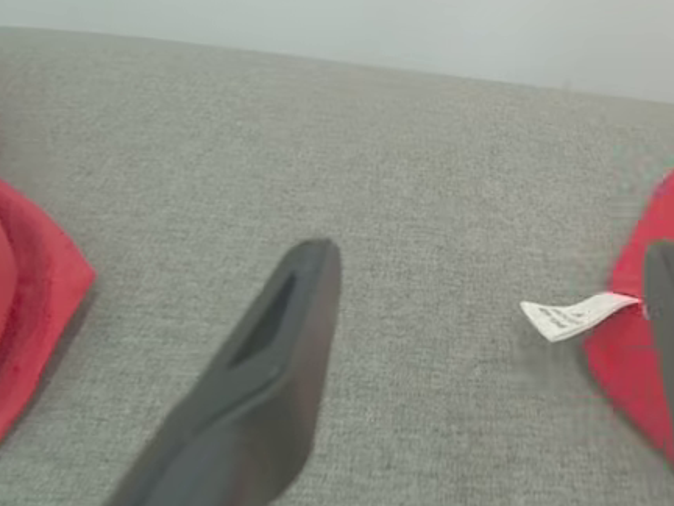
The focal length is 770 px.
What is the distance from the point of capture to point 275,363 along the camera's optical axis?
0.086 meters

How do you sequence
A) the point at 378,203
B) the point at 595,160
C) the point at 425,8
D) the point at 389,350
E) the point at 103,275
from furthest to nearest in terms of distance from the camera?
the point at 425,8 > the point at 595,160 > the point at 378,203 > the point at 103,275 > the point at 389,350

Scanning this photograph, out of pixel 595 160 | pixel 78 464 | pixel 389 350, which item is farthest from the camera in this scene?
pixel 595 160

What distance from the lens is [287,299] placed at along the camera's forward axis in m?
0.098

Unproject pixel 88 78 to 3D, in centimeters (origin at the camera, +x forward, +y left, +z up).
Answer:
(40.2, 12.2, 8.7)

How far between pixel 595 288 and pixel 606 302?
0.081 feet

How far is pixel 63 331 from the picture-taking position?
246 mm

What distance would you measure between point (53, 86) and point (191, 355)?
212mm

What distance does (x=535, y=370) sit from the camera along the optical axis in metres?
0.230

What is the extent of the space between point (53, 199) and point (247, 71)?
0.491 feet

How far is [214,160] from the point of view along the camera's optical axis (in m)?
0.327

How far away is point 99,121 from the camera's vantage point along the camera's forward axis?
0.359m

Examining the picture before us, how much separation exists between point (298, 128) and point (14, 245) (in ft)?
0.462

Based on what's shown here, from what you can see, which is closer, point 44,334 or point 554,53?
point 44,334

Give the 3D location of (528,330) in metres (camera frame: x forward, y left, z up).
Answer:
(0.244, -0.063, -0.025)

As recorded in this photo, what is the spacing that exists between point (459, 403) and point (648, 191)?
15.5cm

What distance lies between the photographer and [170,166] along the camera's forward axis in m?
0.325

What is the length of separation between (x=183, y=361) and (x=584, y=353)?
123 millimetres

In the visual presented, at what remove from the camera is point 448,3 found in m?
0.591

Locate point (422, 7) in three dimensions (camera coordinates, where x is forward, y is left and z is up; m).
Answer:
(0.595, -0.068, 0.195)

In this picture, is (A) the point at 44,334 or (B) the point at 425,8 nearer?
(A) the point at 44,334

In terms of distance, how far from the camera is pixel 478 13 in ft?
1.941

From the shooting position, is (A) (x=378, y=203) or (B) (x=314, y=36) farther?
(B) (x=314, y=36)
